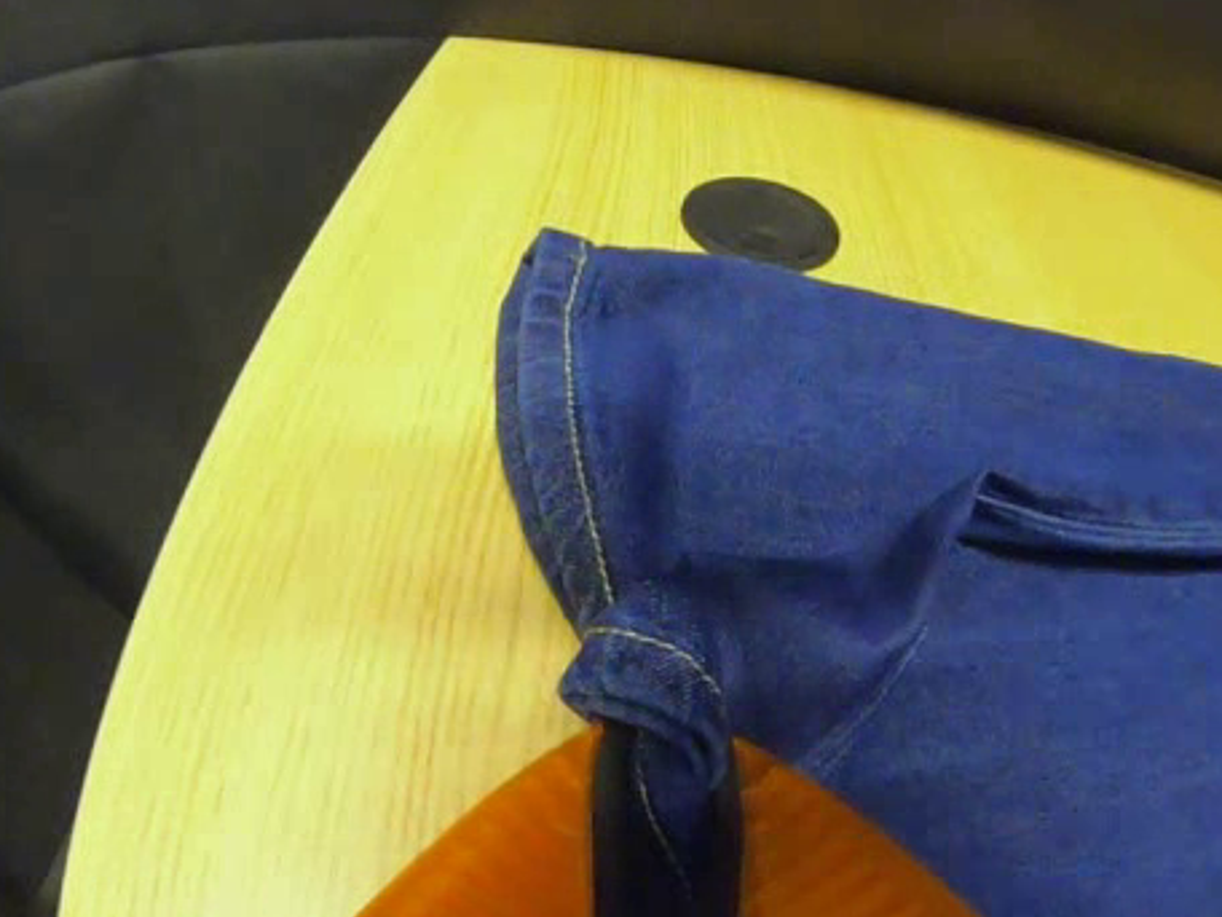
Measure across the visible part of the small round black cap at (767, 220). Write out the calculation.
Real size ~ 5.6 cm
Opposite edges: (682, 204), (839, 235)
Size in the image = sqrt((839 - 682)**2 + (235 - 204)**2) = 160 px
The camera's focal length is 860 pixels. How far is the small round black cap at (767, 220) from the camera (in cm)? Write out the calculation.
Depth = focal length * real size / size in the image = 860 * 5.6 / 160 = 30.1 cm
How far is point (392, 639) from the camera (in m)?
0.162
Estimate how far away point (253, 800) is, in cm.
13.0
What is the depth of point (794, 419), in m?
0.206
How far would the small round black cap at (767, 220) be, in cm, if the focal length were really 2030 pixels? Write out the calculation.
Depth = focal length * real size / size in the image = 2030 * 5.6 / 160 = 71.0 cm
